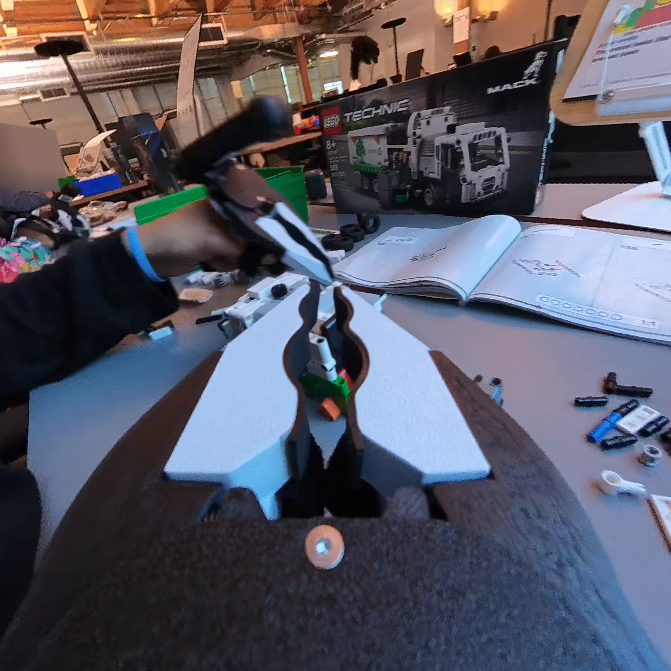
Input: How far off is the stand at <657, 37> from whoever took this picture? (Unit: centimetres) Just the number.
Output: 29.6
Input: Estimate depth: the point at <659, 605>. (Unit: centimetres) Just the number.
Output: 12.9
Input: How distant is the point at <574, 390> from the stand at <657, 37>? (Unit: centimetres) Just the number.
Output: 35.4
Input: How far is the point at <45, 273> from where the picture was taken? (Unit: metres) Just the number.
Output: 0.319
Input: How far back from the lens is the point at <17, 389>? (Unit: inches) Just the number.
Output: 13.0
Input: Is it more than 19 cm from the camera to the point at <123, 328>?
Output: Yes
